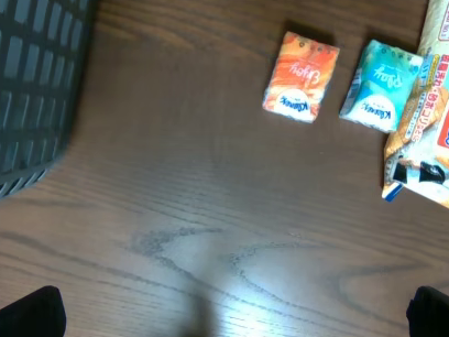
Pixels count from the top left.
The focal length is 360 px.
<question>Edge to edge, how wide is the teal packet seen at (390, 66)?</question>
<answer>5.1cm</answer>
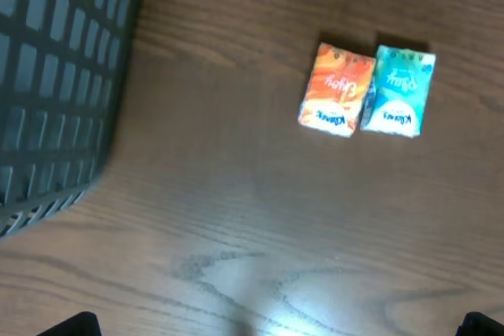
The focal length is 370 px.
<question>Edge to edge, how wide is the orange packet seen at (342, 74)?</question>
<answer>5.0cm</answer>
